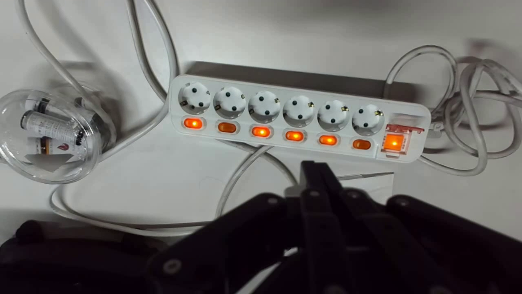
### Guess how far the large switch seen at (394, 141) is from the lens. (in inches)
That's 15 inches.

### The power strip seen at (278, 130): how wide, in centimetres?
7 centimetres wide.

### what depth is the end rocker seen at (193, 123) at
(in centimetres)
About 37 centimetres from the camera.

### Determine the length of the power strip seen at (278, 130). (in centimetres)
Somewhere around 31 centimetres.

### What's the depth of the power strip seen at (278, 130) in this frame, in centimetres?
About 37 centimetres from the camera.

